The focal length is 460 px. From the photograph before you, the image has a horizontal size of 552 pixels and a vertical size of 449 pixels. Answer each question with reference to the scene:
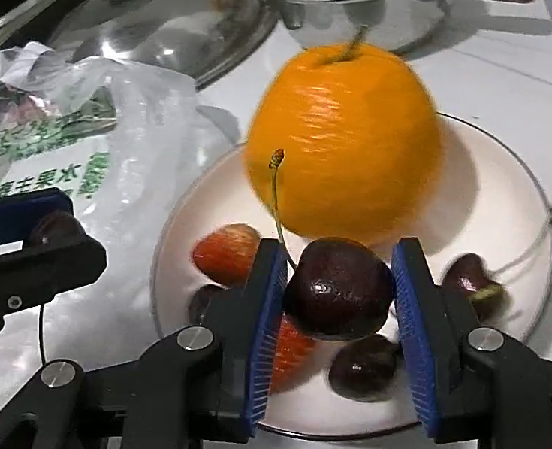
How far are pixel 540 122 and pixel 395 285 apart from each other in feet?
0.70

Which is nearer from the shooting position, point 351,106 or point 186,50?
point 351,106

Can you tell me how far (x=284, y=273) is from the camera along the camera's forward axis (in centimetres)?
12.1

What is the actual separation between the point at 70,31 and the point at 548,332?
1.619ft

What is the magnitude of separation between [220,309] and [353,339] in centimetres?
3.9

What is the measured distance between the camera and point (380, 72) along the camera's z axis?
0.577 ft

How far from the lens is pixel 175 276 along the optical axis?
0.741 ft

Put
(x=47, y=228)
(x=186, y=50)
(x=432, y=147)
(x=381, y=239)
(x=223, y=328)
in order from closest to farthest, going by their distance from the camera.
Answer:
(x=223, y=328)
(x=47, y=228)
(x=432, y=147)
(x=381, y=239)
(x=186, y=50)

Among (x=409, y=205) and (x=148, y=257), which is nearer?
(x=409, y=205)

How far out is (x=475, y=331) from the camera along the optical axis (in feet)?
0.27

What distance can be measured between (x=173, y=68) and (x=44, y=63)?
12.4 cm

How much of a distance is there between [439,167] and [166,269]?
13.7 cm

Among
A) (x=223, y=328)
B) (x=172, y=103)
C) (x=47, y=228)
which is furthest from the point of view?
(x=172, y=103)

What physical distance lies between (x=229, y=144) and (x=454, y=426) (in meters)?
0.28

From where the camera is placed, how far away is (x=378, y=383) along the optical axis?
163mm

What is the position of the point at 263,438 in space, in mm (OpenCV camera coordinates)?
(-8, 94, 188)

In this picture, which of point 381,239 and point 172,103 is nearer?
point 381,239

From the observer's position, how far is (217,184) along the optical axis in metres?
0.26

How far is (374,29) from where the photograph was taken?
31.5cm

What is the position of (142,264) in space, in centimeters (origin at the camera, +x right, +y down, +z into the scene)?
(-7.4, 2.4, 24.9)

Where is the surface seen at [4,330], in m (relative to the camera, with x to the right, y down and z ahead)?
(-0.176, 0.077, 0.260)

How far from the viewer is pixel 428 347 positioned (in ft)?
0.27

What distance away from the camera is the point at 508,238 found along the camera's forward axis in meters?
0.20
